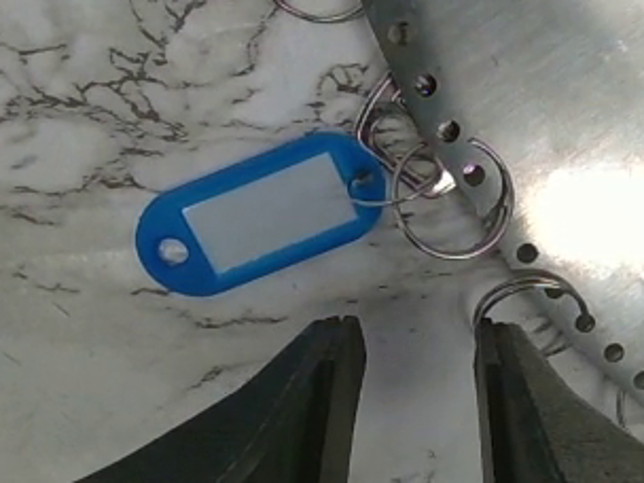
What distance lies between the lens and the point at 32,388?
17.7 centimetres

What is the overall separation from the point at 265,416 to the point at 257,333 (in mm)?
73

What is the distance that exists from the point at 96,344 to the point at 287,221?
46 mm

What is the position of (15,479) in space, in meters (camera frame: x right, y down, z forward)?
(-0.063, 0.049, 0.184)

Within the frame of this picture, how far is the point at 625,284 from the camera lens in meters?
0.164

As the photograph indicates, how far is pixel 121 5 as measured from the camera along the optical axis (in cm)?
15.3

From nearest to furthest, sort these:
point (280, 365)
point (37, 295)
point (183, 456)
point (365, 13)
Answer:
point (183, 456)
point (280, 365)
point (365, 13)
point (37, 295)

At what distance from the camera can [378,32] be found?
5.93 inches

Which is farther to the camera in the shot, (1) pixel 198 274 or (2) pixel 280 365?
(1) pixel 198 274

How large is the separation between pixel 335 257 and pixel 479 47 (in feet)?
0.161

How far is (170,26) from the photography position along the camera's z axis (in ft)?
0.504

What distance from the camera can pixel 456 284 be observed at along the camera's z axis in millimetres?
167

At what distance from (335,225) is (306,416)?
5.8 centimetres

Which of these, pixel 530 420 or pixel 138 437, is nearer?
pixel 530 420

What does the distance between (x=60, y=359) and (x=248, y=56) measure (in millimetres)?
72

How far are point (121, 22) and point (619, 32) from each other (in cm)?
9.1

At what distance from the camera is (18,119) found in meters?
0.160

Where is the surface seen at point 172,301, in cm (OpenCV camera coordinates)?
(-2.9, 1.2, 17.0)

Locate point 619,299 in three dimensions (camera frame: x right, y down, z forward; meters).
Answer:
(0.061, 0.012, 0.165)

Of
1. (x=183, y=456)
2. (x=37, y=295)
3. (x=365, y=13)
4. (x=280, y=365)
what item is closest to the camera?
(x=183, y=456)

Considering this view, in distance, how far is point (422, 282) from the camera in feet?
0.547

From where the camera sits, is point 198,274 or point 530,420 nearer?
point 530,420

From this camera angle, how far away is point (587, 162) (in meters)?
0.156
